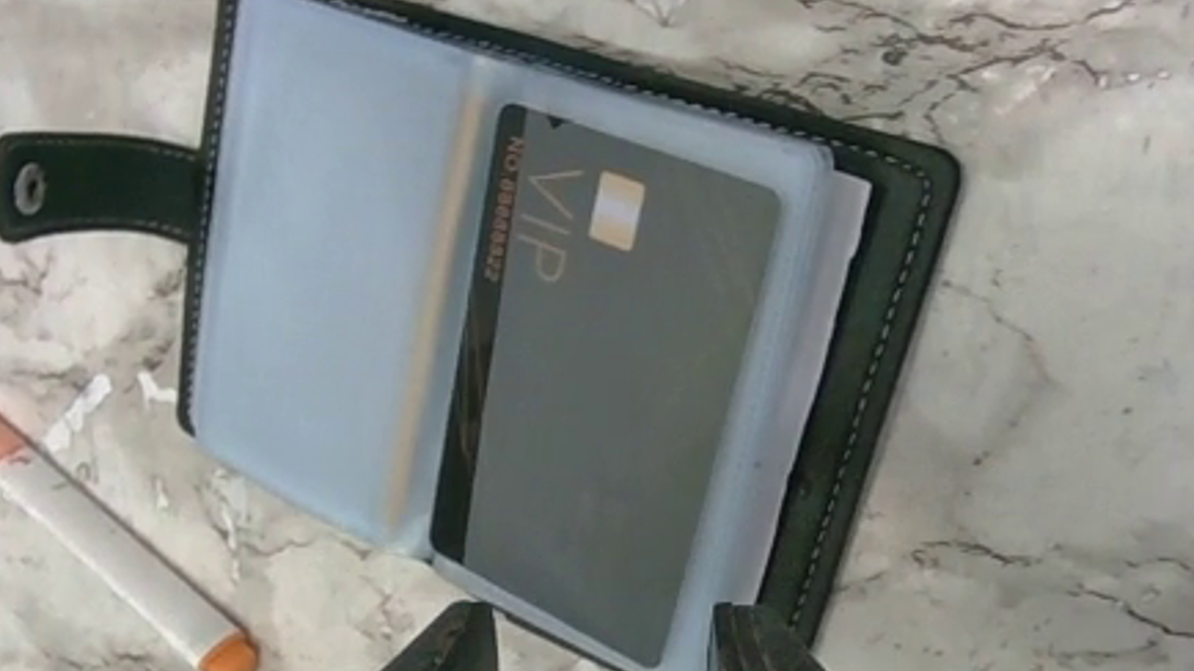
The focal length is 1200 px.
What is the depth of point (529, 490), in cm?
21.2
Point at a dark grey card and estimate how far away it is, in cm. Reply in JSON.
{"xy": [623, 251], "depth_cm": 19.1}
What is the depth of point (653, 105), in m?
0.184
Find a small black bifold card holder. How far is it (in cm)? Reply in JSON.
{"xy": [581, 133], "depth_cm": 19.0}
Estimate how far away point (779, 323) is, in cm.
18.1
